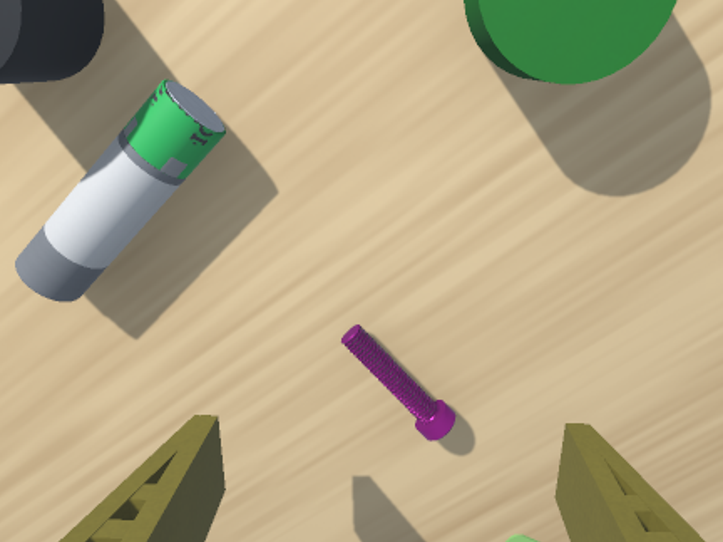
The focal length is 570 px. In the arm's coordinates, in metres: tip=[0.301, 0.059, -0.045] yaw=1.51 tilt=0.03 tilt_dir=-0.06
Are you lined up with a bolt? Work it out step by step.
Bolt: at (400, 385)
Going straight down, the gripper lands at: (392, 386)
Offset right in the image ≈ 0.002 m
Offset up in the image ≈ 0.001 m
Image right, in the arm's axes = (cos(yaw), sin(yaw)) = (cos(1.51), sin(1.51)) = (0.061, 0.998)
Image up, in the arm's axes = (-sin(yaw), cos(yaw)) = (-0.998, 0.061)
Move = offset right × image right + offset up × image up = 0.002 × (0.061, 0.998) + 0.001 × (-0.998, 0.061) = (-0.001, 0.002) m
Target = tip + move = (0.301, 0.059) + (-0.001, 0.002) = (0.300, 0.061) m
Length of the move = √((-0.001)² + 0.002²) = 0.002 m
Lined up (within 0.02 m)? 0.002 < 0.02, so yes
